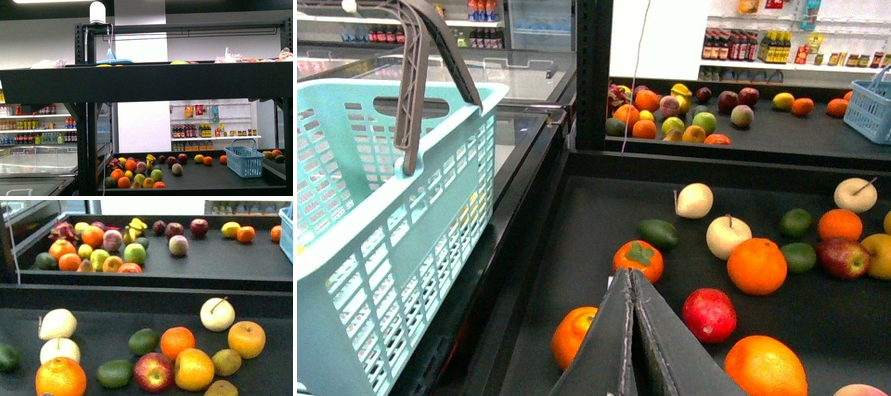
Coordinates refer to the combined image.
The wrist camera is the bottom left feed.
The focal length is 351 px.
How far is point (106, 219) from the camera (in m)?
1.858
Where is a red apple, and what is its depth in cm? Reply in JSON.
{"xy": [154, 370], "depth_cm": 69.0}
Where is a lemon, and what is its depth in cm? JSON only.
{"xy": [192, 368], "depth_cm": 69.3}
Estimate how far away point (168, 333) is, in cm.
79.7
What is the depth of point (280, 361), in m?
0.803
